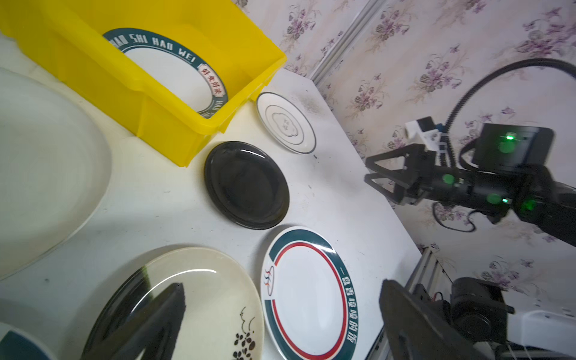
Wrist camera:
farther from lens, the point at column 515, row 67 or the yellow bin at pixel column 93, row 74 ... The point at column 515, row 67.
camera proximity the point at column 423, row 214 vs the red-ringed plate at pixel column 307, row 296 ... The red-ringed plate at pixel column 307, row 296.
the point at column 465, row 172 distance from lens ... 0.316 metres.
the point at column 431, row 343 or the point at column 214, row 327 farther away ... The point at column 214, row 327.
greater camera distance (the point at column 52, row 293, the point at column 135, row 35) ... The point at column 135, row 35.
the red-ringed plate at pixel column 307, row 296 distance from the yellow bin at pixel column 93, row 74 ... 0.366 metres.
